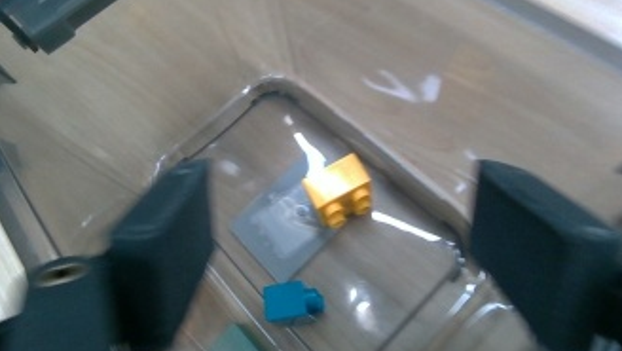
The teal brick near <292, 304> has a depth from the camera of 7 inches.
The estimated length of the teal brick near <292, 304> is 1 inch.
